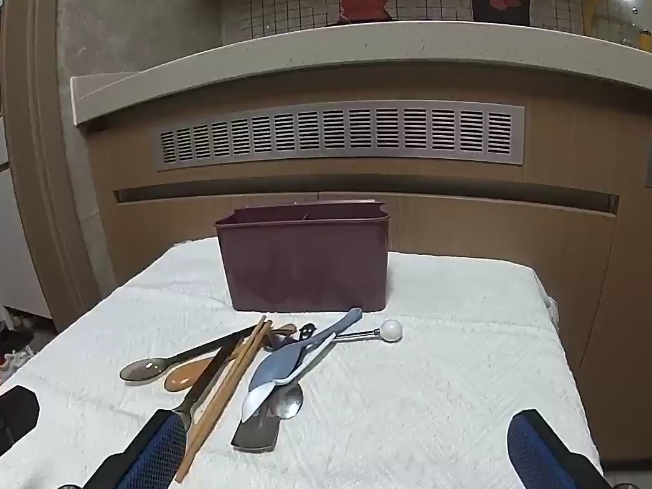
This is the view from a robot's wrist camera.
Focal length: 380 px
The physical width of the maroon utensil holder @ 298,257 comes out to 179 millimeters.
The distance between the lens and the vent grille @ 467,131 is 451 millimeters.
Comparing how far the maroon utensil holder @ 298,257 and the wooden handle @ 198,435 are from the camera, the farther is the maroon utensil holder.
